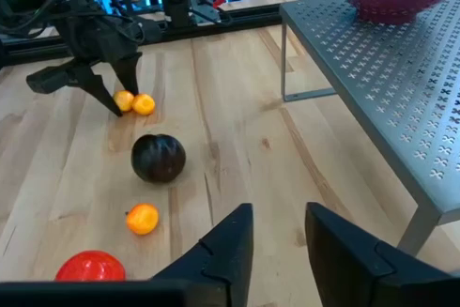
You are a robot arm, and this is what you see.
With respect to the fingers, the red ball is located on the left.
The approach depth from the fingertips to the small orange fruit at (142, 217) is about 6.7in.
To be level with the red ball, the gripper must still advance 4.2in.
The lateral shift required before the jaws line up with the small orange fruit at (142, 217) is 4.9in left.
